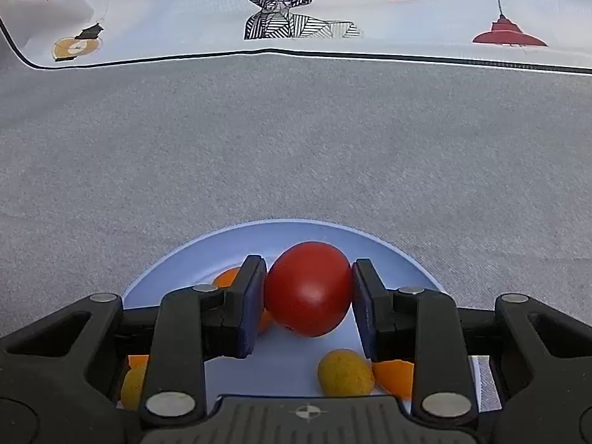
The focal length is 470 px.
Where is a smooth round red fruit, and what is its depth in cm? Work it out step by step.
Pixel: (309, 285)
Endpoints: (288, 327), (333, 246)
Span in the image = √((333 - 288)² + (327 - 246)²) = 93 px
Real span ≈ 2.9 cm
Distance = focal length · real span / span in the image = 470 · 2.9 / 93 = 14.7 cm
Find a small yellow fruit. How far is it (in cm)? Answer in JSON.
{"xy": [344, 373], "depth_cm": 21.2}
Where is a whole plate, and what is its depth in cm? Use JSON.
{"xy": [281, 367], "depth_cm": 23.4}
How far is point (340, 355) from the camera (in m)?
0.220
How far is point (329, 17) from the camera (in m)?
0.490
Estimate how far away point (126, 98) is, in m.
0.418
